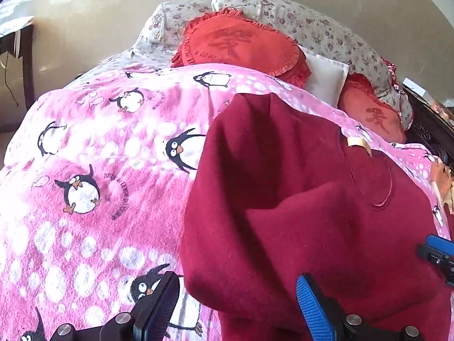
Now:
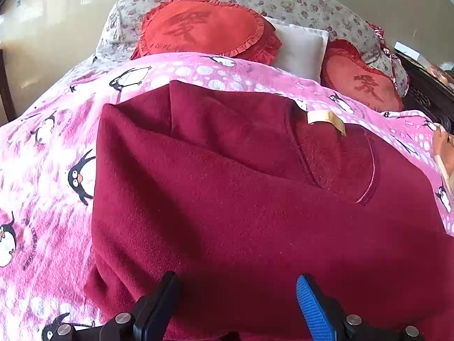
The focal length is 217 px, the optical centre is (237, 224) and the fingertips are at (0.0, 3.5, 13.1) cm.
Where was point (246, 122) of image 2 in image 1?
[317, 137]
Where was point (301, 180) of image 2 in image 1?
[347, 185]
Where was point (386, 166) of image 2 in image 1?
[398, 183]
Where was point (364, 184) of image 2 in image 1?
[384, 194]
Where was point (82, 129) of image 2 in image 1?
[179, 109]
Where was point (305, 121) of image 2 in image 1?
[346, 144]
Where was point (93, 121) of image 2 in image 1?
[189, 105]
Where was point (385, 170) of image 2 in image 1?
[398, 187]
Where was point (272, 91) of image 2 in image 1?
[320, 116]
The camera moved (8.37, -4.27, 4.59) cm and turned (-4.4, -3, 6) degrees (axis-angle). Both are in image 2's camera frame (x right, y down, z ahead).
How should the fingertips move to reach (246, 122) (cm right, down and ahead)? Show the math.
In image 1: (317, 137)
Lens distortion: too large to triangulate
Depth ≈ 16.3 cm
Right of the camera ≈ 0.8 cm
Down from the camera ≈ -8.4 cm
Offset = (right, down, depth) − fingertips = (0.8, -8.4, 16.3) − (0.0, 3.5, 13.1) = (0.8, -11.9, 3.2) cm
Between the fingers? no
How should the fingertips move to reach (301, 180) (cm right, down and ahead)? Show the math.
In image 1: (347, 185)
Lens distortion: too large to triangulate
Depth ≈ 17.3 cm
Right of the camera ≈ 5.4 cm
Down from the camera ≈ -3.7 cm
Offset = (right, down, depth) − fingertips = (5.4, -3.7, 17.3) − (0.0, 3.5, 13.1) = (5.4, -7.2, 4.2) cm
Between the fingers? no
